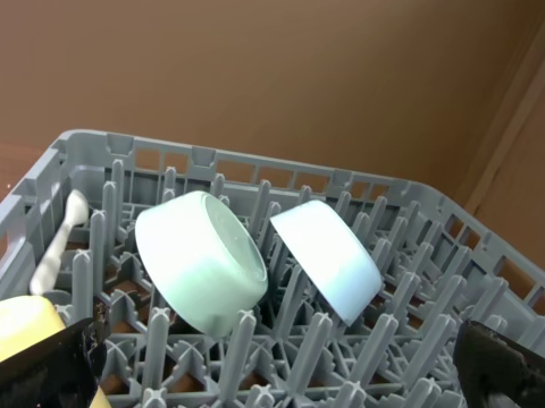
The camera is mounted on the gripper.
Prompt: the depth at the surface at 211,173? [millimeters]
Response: 455 millimeters

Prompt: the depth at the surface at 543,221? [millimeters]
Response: 580 millimeters

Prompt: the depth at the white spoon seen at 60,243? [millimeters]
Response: 345 millimeters

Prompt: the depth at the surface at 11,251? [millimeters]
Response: 272 millimeters

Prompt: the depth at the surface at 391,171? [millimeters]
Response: 680 millimeters

